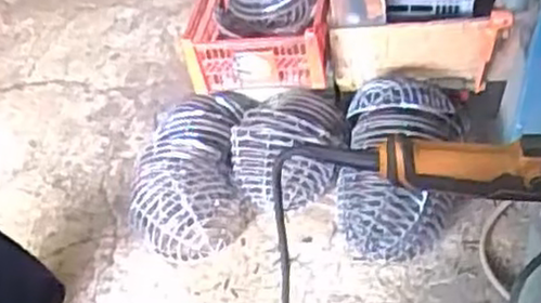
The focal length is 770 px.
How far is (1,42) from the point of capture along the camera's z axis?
2.370 meters

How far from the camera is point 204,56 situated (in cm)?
175.5

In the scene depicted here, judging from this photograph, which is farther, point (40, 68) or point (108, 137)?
point (40, 68)

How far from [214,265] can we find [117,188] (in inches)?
13.23

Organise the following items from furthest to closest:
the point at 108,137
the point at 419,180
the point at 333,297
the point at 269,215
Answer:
the point at 108,137 > the point at 269,215 > the point at 333,297 > the point at 419,180

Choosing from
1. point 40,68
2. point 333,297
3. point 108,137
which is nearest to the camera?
point 333,297

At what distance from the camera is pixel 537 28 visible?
156.2 cm

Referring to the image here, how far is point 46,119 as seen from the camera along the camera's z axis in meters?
2.120

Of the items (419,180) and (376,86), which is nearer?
(419,180)

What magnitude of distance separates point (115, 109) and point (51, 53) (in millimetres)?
376

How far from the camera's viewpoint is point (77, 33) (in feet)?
7.743

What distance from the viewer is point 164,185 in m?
1.737

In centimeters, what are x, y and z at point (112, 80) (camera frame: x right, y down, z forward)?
(-42.5, -19.4, 222.1)

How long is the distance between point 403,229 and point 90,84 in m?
1.053

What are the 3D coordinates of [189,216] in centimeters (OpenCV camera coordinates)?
(-16.9, 14.0, 169.6)

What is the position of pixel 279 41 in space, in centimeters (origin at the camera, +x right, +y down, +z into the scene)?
(2.1, -24.3, 173.4)

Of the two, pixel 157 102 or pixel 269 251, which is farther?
pixel 157 102

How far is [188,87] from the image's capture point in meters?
2.174

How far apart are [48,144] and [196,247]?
57.2cm

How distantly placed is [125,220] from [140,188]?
7.7cm

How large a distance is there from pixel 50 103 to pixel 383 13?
3.150ft

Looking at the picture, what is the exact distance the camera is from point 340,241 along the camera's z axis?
163.3cm

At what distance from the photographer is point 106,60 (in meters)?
2.313
